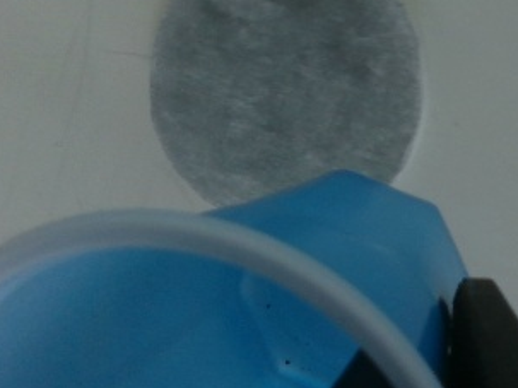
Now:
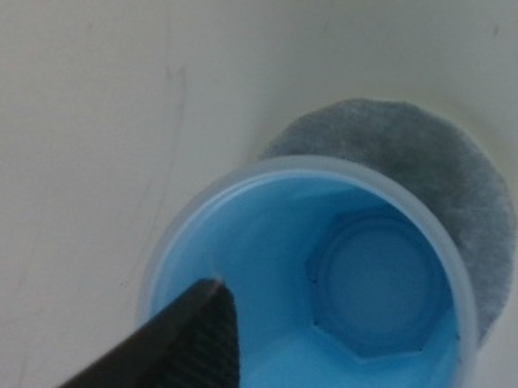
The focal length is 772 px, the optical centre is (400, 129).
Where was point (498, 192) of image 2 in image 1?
[398, 16]
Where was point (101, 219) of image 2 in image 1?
[32, 88]
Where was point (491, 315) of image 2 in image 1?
[406, 136]
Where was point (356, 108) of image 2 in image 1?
out of view
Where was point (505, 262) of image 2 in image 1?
[409, 83]
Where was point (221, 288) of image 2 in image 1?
on the gripper
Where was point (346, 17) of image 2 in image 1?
out of view
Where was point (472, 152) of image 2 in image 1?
out of view
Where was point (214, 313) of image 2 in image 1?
on the gripper
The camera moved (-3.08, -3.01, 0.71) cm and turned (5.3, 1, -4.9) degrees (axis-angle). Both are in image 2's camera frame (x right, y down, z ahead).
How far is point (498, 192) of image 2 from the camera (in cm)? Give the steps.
Match in image 1: (398, 16)
Lens distortion: small
With the camera's turn undone = (398, 16) rotated by (-5.3, -1, 4.9) degrees = (391, 88)
Parallax in x = 391 - 498 = -107 px
Pixels from centre = 391 - 400 = -9 px
Depth = (focal length × move right - pixels from centre × move ahead) / parallax = (772 × (-3.08) - (-9) × 0.71) / (-107) = (-2377.76 - (-6.39)) / (-107) = -2371.37 / (-107) = 22.2 cm
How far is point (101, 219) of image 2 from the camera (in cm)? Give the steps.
Match in image 1: (32, 88)
Lens distortion: small
With the camera's turn undone = (32, 88) rotated by (-5.3, -1, 4.9) degrees = (18, 127)
Parallax in y = 127 - 219 = -92 px
Pixels from centre = 127 - 129 = -2 px
Depth = (focal length × move down - pixels from centre × move ahead) / parallax = (772 × (-3.01) - (-2) × 0.71) / (-92) = (-2323.72 - (-1.42)) / (-92) = -2322.3 / (-92) = 25.2 cm
